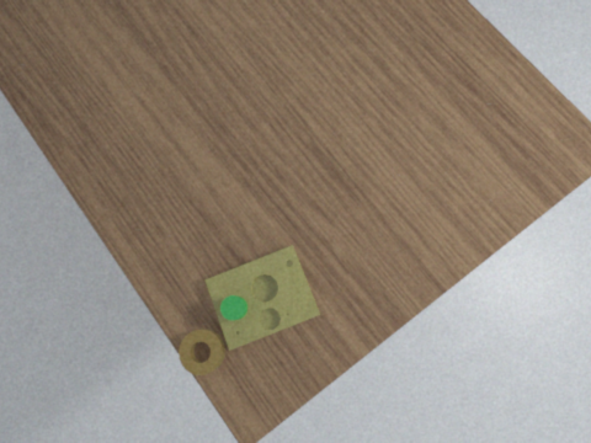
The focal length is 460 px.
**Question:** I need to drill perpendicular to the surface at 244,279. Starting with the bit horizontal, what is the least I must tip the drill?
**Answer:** 89 deg

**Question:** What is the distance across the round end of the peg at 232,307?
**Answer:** 37 millimetres

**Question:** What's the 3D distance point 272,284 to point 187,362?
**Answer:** 176 millimetres

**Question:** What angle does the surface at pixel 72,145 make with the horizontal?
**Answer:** 0 deg

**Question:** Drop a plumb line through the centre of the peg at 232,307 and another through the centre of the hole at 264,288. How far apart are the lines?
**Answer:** 54 millimetres

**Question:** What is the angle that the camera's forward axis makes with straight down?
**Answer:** 11 deg

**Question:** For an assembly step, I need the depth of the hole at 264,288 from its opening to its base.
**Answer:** 12 millimetres

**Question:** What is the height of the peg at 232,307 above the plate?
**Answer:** 27 millimetres

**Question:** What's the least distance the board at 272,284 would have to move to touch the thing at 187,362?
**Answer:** 8 millimetres

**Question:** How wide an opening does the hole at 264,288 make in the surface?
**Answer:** 43 millimetres

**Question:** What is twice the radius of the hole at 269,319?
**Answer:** 34 millimetres

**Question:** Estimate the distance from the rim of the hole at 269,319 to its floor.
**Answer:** 9 millimetres

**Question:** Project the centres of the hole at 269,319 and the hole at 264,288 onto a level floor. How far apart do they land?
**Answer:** 48 millimetres

